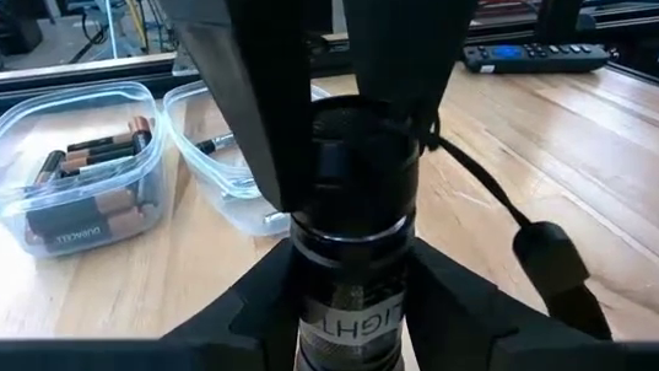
A string stretched from pixel (31, 254) to the black flashlight seen at (350, 226) would measure 19.9 cm.
The camera sees pixel (433, 277) at a depth of 8.2 cm.
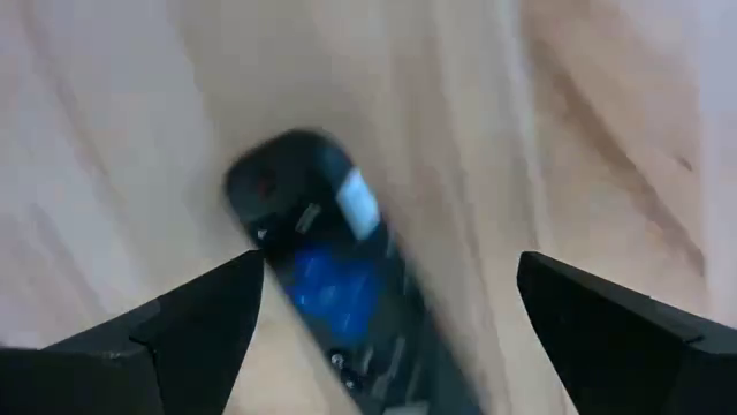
A string stretched from the remote seen at (334, 287) to pixel (397, 117) would measure 5.4 cm.
The camera sees the remote seen at (334, 287) at a depth of 10.9 cm.
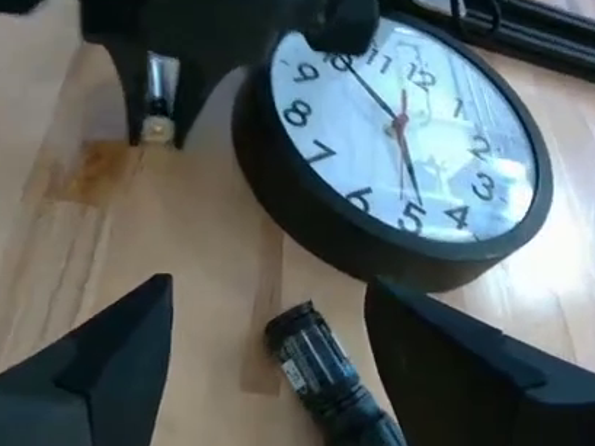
A string stretched from the dark cylinder seen at (335, 381) to the clock seen at (400, 138) would measure 15.2 cm.
The camera sees the clock seen at (400, 138) at a depth of 29.3 cm.
